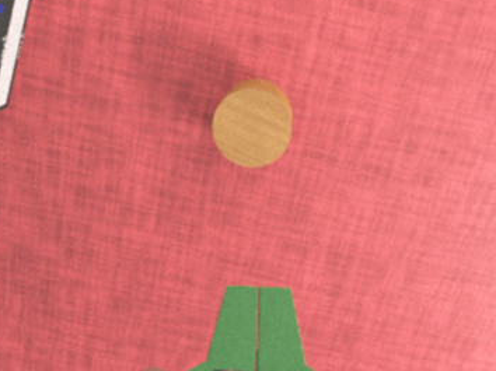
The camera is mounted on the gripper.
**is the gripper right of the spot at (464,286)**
No.

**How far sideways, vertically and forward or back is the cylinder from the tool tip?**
Left 0.8 cm, then up 0.7 cm, then forward 25.2 cm.

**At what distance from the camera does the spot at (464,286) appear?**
48.1 cm.

